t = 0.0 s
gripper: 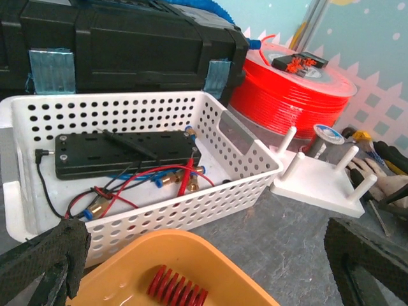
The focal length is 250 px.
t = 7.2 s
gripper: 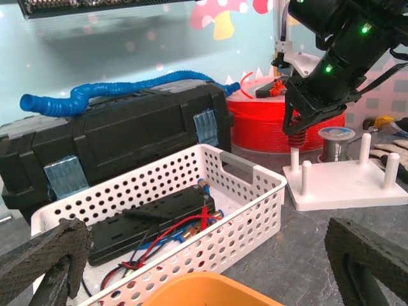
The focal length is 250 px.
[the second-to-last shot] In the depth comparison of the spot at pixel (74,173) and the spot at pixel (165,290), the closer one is the spot at pixel (165,290).
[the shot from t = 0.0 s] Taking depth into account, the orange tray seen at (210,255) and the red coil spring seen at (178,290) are 4.2 centimeters apart.
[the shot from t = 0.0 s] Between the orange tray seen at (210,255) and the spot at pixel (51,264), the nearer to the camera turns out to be the spot at pixel (51,264).
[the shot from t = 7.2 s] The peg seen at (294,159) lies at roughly 47.3 centimeters from the camera.
